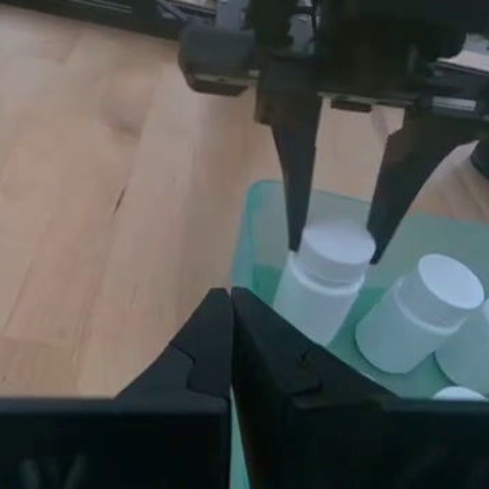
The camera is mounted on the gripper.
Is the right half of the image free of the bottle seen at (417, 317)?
No

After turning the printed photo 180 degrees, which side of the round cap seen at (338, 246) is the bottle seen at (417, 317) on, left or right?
Left

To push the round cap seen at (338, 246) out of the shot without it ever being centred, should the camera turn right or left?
Left

